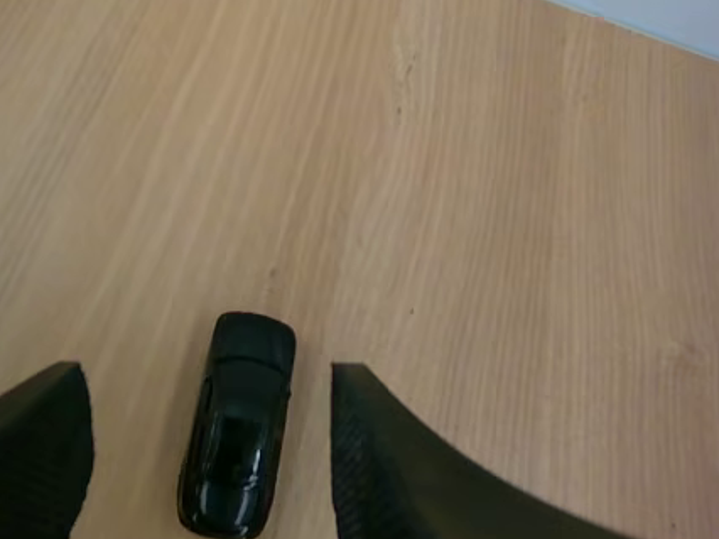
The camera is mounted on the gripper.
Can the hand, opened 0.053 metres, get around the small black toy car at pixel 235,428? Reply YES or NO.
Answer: YES.
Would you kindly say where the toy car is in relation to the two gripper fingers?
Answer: Between the two fingers
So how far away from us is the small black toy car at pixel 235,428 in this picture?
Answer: The distance between the lens and the small black toy car at pixel 235,428 is 0.188 metres.
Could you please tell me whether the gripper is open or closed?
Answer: Open
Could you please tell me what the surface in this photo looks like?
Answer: Light brown wood grain
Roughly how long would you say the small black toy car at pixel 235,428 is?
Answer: The real-world length of the small black toy car at pixel 235,428 comes to approximately 0.066 metres.
